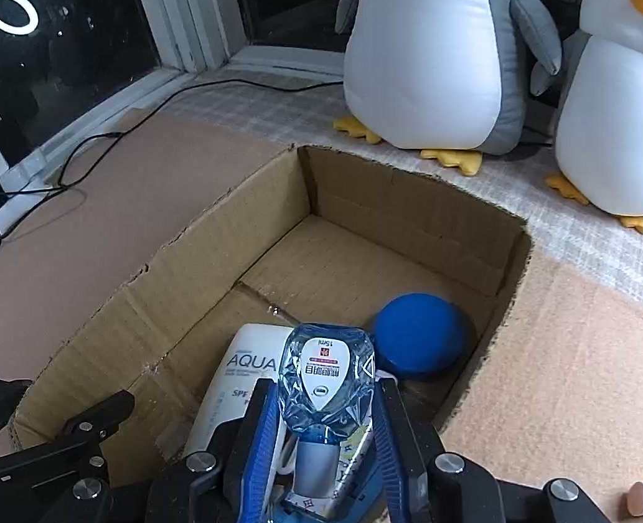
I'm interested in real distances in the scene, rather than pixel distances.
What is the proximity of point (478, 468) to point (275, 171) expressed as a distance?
220mm

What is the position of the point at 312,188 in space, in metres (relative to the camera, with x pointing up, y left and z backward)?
(0.054, 0.006, -0.283)

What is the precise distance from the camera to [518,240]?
0.614 feet

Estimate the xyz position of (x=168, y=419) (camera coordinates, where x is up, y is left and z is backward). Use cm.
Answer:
(-9.2, 9.1, -20.0)

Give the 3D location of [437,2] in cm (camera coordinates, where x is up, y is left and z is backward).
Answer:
(20.1, -8.7, -23.6)

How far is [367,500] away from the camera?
153mm

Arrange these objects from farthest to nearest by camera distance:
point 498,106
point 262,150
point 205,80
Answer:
point 205,80 > point 262,150 > point 498,106

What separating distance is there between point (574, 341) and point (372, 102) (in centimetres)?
25.6

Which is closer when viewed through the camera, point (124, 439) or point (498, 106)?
point (124, 439)

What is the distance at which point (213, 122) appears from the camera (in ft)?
1.44

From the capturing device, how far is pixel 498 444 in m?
0.17

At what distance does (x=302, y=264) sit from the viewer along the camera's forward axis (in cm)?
26.3

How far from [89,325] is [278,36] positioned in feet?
1.76

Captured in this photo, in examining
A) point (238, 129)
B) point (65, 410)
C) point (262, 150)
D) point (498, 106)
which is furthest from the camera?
point (238, 129)

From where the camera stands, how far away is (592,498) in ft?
0.46

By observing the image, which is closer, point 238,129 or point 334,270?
point 334,270

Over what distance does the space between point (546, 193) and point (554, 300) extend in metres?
0.12

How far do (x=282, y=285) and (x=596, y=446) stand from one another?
0.22 metres

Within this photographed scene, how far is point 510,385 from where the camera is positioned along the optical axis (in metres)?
0.19

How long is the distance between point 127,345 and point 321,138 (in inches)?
10.80

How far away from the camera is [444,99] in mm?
282

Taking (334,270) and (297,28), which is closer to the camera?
(334,270)

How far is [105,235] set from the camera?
1.082 feet
